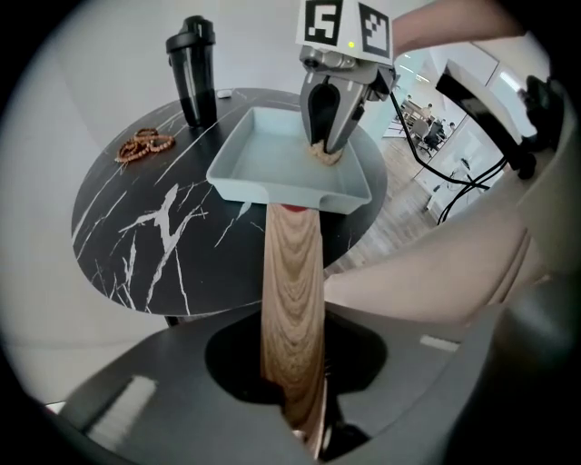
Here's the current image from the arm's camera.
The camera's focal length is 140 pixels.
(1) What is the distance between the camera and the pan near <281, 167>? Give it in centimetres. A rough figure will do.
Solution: Roughly 18 cm.
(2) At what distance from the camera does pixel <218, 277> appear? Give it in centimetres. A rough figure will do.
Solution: 11 cm or so.
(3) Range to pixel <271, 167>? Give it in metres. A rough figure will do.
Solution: It's about 0.18 m away.
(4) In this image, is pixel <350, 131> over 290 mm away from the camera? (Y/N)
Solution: N
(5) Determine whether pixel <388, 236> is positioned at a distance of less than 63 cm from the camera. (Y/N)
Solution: N
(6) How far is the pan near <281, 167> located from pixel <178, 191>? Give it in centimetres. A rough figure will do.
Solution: Close to 14 cm.
